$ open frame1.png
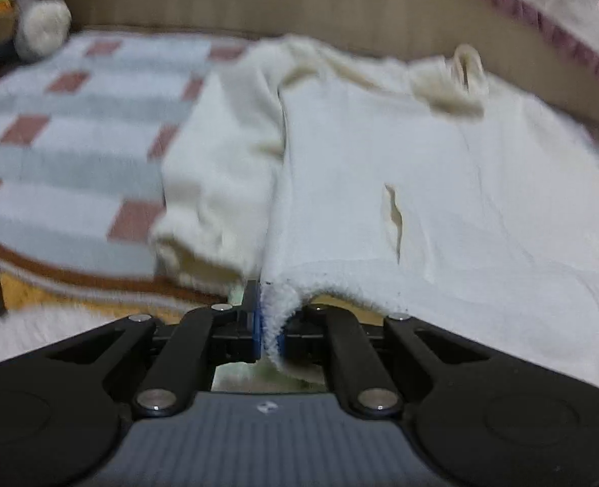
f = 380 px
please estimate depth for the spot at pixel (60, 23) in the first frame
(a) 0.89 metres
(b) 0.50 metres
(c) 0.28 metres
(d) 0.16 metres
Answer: b
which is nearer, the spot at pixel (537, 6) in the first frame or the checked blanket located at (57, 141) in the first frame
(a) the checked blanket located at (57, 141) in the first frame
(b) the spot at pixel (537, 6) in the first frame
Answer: a
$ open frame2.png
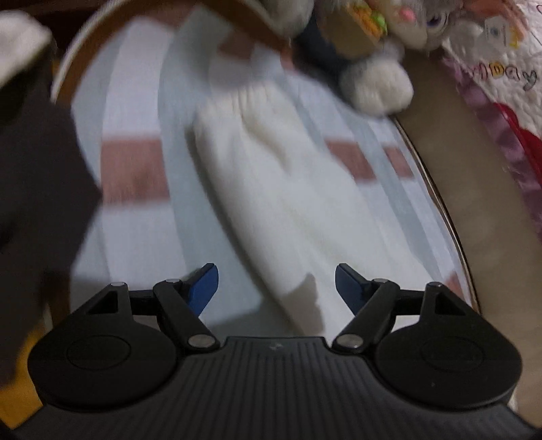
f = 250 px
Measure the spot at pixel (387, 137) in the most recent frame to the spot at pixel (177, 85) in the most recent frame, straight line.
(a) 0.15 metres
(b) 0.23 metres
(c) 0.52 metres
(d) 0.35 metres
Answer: d
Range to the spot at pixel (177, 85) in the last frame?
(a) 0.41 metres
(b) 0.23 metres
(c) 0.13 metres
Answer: b
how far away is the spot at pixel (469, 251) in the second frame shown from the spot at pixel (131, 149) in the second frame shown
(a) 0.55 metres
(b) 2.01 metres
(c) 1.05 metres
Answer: a
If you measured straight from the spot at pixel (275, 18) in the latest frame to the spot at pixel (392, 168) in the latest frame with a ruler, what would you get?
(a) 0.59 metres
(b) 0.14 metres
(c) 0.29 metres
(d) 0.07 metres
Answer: c
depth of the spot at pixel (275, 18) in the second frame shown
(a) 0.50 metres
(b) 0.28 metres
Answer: b
